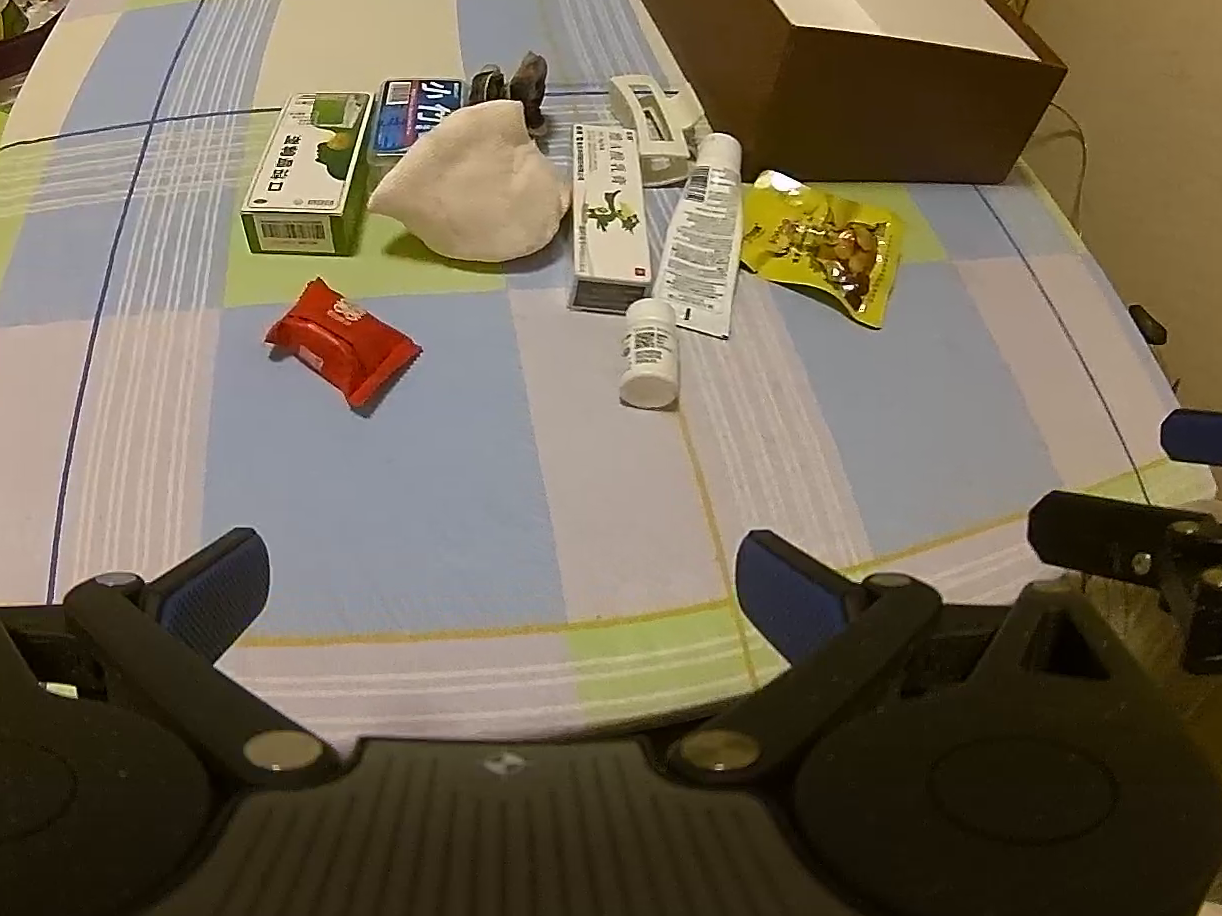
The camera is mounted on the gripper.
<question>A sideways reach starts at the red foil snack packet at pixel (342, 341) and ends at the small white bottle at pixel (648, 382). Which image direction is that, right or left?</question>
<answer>Right.</answer>
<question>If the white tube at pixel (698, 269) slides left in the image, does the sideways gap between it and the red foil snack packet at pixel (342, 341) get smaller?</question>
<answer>Yes.</answer>
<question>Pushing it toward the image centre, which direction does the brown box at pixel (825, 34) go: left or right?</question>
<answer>Left.</answer>
